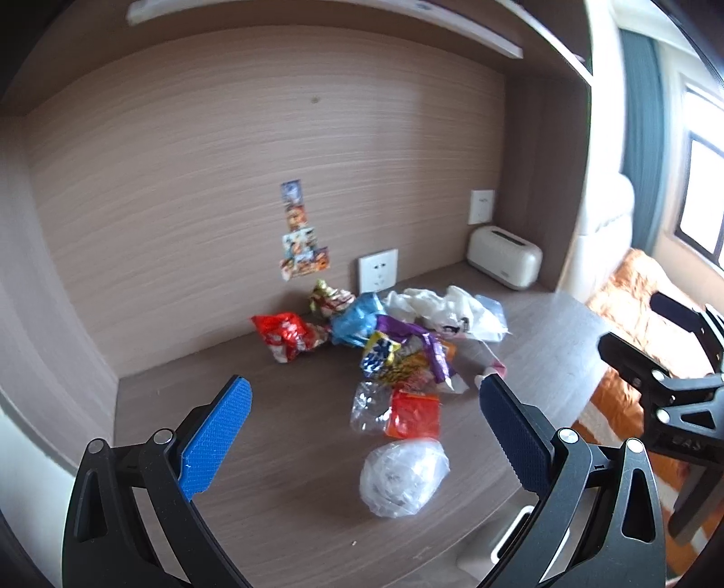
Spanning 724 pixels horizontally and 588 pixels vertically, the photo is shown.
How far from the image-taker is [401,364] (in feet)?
1.050

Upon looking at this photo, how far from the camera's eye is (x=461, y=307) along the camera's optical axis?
0.375 metres

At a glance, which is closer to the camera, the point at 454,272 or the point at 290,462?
the point at 290,462

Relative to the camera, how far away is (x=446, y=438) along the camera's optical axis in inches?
9.99

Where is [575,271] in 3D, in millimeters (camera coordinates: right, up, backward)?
(685, 101, -695)

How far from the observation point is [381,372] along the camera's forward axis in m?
0.318

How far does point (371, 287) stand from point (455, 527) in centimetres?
39.6

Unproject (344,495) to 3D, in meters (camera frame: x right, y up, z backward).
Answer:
(-0.015, -0.170, -0.203)

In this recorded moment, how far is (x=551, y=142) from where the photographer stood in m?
0.432

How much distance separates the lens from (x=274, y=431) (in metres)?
0.262

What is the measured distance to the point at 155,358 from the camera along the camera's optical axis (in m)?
0.323

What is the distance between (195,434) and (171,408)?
0.957 feet

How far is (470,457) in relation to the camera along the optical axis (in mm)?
231

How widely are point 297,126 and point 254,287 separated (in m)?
0.232

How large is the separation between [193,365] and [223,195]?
0.775ft

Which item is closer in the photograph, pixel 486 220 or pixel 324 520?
pixel 324 520

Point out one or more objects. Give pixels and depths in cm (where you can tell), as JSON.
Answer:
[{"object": "blue wrapper", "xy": [355, 319], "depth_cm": 35.8}, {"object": "orange-red wrapper", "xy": [414, 414], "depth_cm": 28.4}, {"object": "red snack bag", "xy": [285, 335], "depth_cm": 34.6}, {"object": "clear crumpled bag", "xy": [403, 475]}]

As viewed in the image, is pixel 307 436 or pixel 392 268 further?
pixel 392 268
